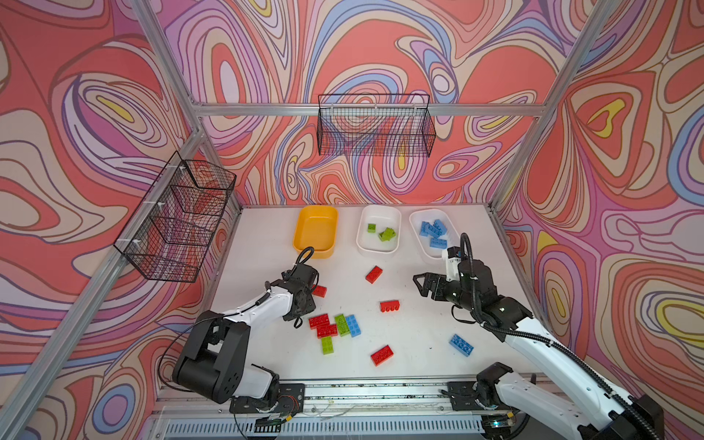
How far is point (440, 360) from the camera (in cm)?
81.6
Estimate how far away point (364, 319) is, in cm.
90.0
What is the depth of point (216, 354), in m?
0.465
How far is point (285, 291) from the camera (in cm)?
62.8
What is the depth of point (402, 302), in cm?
93.7
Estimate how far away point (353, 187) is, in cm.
122.0
